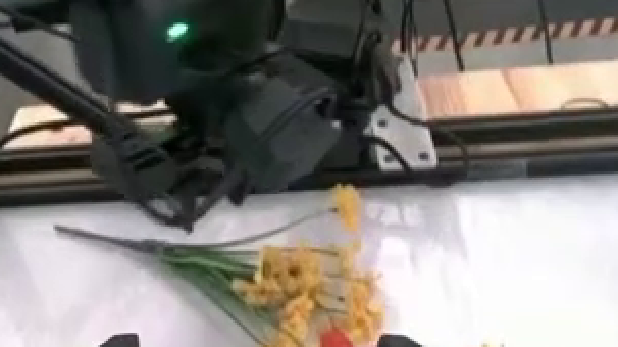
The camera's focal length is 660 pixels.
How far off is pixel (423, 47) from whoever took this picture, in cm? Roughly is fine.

Depth: 246 centimetres.

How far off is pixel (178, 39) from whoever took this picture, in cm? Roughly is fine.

Depth: 32 centimetres.

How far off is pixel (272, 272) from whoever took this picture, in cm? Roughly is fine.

Depth: 48 centimetres.

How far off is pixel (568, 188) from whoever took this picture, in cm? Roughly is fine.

Depth: 61 centimetres.

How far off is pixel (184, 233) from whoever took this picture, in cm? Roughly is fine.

Depth: 57 centimetres.

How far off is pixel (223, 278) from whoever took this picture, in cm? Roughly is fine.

Depth: 51 centimetres.

